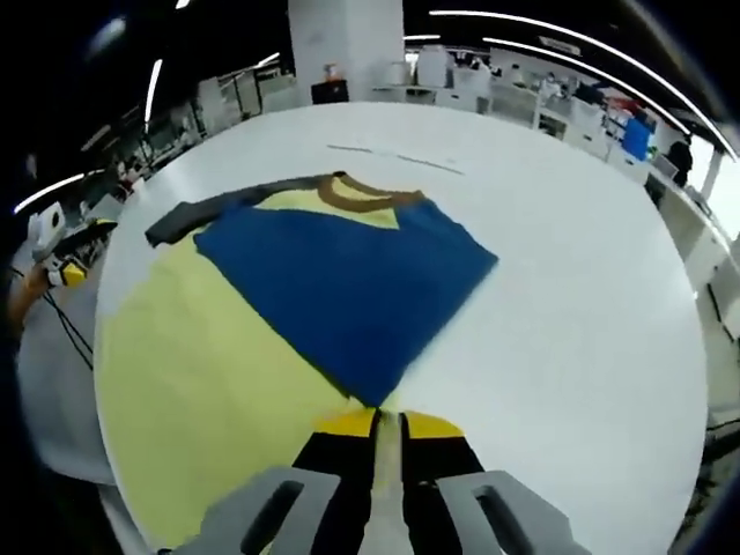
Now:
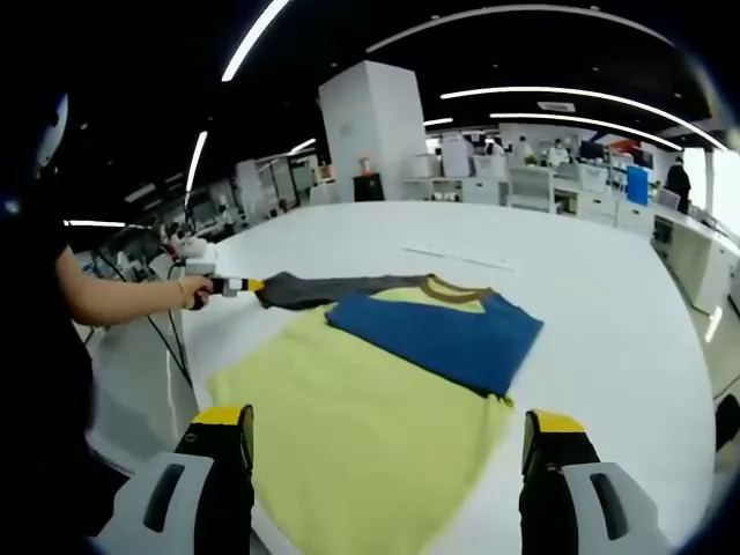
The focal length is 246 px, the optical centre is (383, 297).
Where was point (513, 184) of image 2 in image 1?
[494, 101]
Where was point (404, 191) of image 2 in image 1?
[371, 97]
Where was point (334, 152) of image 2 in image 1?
[298, 61]
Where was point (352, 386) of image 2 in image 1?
[188, 342]
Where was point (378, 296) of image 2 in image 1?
[261, 205]
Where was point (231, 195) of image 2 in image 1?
[193, 116]
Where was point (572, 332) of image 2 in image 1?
[545, 282]
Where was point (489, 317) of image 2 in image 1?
[405, 236]
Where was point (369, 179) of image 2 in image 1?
[333, 86]
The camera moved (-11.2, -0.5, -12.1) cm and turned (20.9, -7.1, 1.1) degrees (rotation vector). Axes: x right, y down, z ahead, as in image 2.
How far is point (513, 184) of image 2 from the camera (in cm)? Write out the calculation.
Match in image 1: (494, 101)
Lens distortion: too large to triangulate
Estimated depth ≈ 186.2 cm
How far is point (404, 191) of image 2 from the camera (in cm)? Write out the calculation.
Match in image 1: (371, 97)
Lens distortion: too large to triangulate
Estimated depth ≈ 293.4 cm
